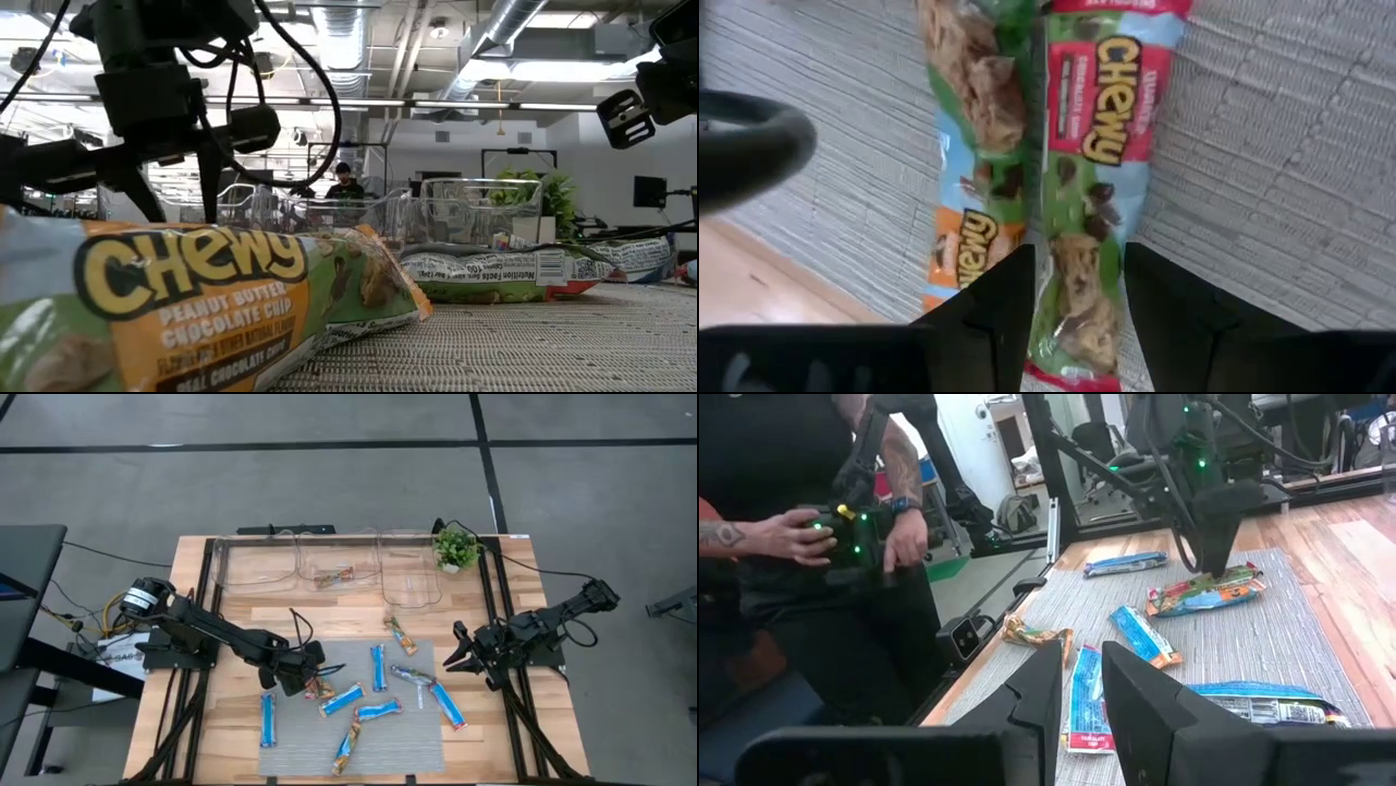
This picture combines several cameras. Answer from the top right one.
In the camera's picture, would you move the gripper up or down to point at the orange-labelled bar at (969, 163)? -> Move the hand up.
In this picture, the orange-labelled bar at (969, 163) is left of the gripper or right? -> I'd say left.
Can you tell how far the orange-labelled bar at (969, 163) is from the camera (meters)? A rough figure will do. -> It's about 0.12 metres away.
